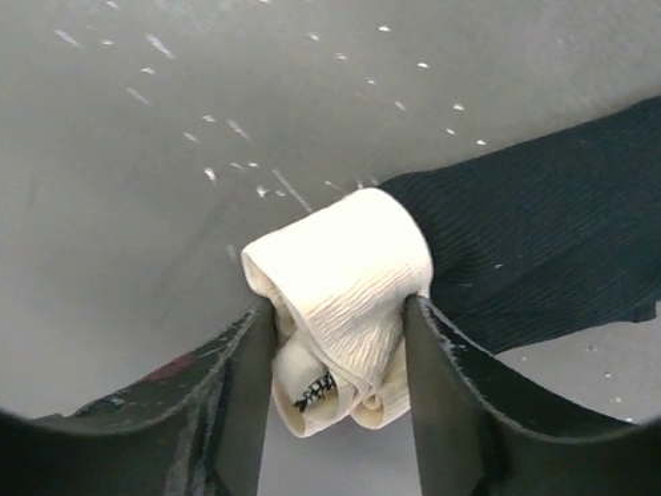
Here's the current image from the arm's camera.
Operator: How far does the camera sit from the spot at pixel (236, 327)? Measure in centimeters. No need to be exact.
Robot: I'd say 12 centimeters.
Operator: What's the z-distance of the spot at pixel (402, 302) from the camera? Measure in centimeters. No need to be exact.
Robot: Looks like 14 centimeters.
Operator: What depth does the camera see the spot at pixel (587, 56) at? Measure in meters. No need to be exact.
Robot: I'd estimate 0.14 meters.
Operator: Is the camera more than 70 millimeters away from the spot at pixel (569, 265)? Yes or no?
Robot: Yes.
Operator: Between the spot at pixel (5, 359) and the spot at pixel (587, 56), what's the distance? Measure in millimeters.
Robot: ~182 millimeters
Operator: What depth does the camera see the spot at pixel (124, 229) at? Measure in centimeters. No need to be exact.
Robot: Depth: 14 centimeters.
